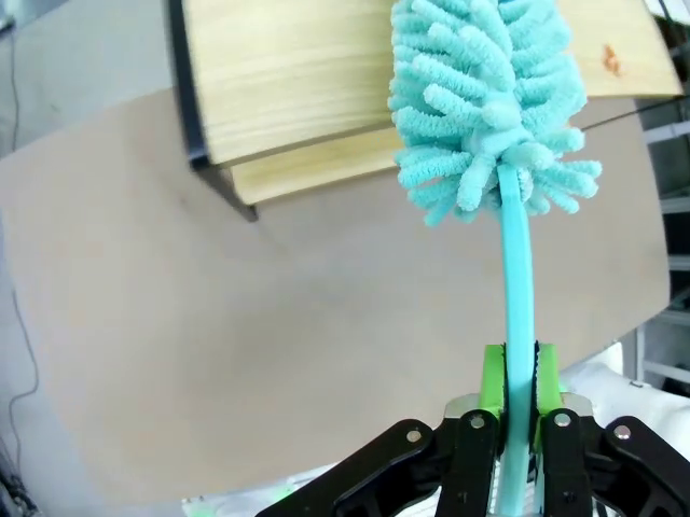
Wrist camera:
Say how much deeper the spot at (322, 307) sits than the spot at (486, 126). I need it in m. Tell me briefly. 0.350 m farther.
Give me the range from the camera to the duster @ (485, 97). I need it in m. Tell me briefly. 0.131 m from the camera.
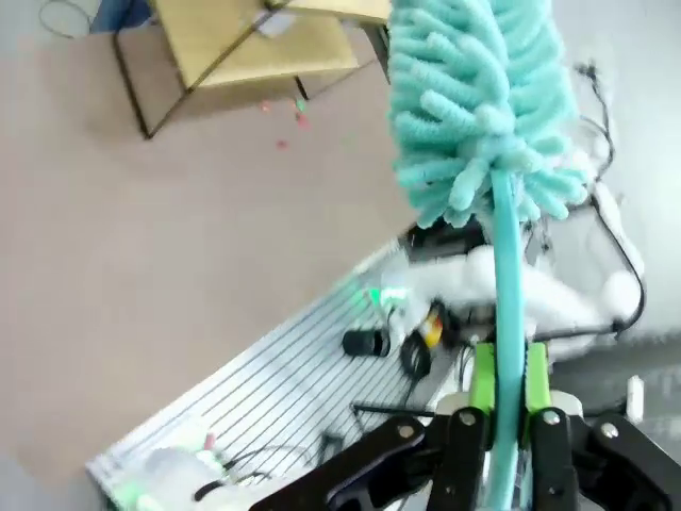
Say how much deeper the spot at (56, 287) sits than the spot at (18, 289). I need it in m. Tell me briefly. 0.058 m farther.
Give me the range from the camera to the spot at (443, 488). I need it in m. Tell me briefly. 0.079 m from the camera.
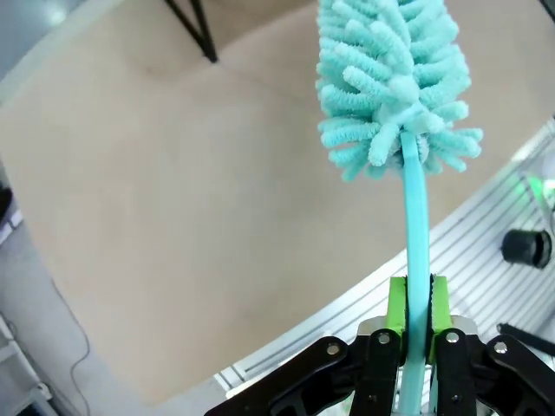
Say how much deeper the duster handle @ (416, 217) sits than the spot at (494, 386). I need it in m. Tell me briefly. 0.050 m farther.
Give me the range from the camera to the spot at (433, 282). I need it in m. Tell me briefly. 0.131 m from the camera.
